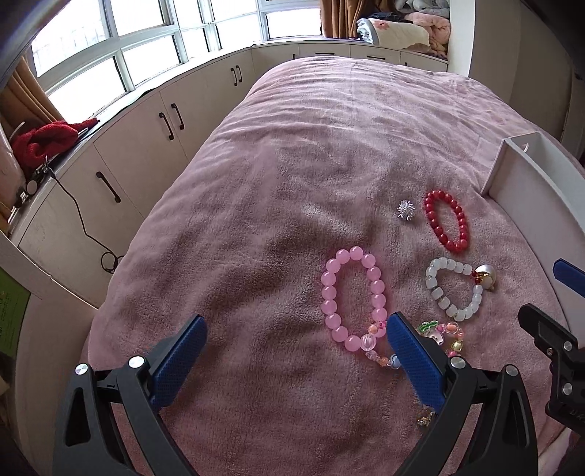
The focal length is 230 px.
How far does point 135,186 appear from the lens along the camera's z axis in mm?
591

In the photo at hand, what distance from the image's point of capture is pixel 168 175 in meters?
0.751

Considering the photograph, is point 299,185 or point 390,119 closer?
point 299,185

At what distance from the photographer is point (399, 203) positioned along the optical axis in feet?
0.700

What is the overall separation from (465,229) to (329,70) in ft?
1.782

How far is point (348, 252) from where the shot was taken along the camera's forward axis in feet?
0.611

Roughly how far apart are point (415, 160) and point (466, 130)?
21.1 cm

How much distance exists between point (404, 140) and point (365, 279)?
228mm

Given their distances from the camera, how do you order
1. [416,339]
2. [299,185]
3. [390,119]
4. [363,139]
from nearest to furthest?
[416,339] < [299,185] < [363,139] < [390,119]

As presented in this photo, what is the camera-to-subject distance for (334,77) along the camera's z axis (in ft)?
1.383

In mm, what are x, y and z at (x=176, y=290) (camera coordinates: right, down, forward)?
(-104, 33, 176)

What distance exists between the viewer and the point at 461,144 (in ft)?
0.870

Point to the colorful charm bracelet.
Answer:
[444,336]

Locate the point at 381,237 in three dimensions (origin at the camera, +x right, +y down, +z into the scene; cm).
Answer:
(7.7, -1.3, 19.1)

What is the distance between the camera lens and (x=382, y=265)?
0.589 feet

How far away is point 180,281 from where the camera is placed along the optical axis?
181mm

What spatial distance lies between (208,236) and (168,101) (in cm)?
82.1

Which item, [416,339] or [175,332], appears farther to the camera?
[175,332]

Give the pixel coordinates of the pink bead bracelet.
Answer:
[353,298]
